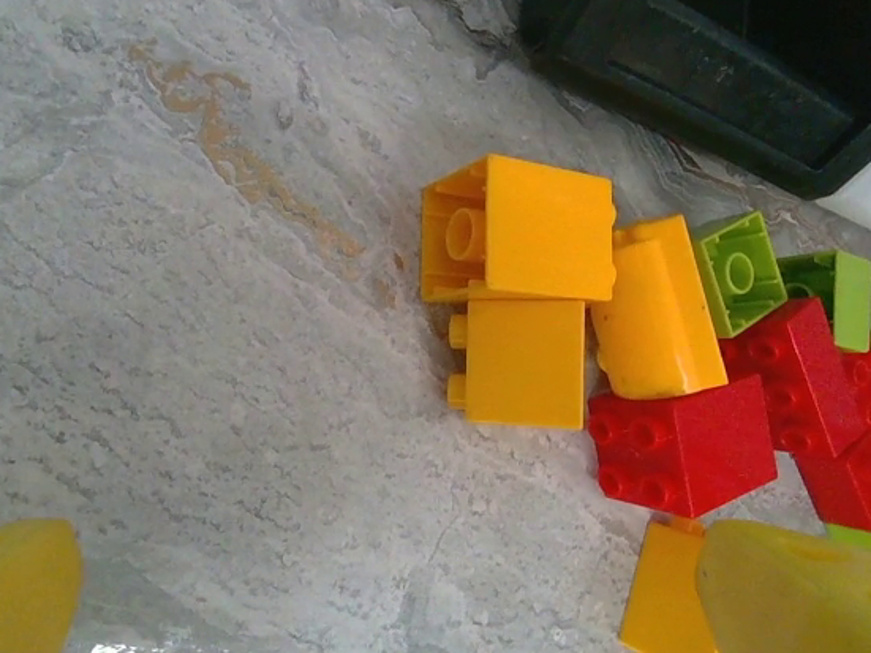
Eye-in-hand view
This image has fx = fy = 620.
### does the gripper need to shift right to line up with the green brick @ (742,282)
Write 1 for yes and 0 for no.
1

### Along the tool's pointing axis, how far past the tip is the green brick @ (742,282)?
0.115 m

